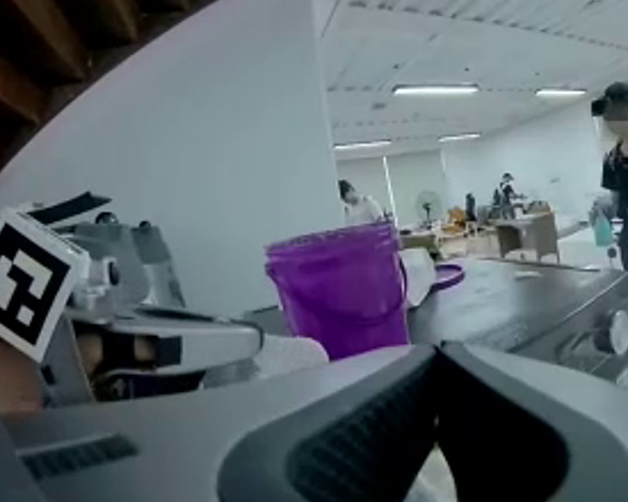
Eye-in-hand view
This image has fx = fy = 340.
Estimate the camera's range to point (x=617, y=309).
approx. 37.9 cm
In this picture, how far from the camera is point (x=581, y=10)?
approx. 204.2 cm
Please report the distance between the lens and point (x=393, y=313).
approx. 39.5 cm
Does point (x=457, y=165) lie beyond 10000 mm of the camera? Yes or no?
no
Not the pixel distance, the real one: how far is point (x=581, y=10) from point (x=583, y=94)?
approx. 169.3 cm
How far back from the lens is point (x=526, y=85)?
approx. 346.0 cm
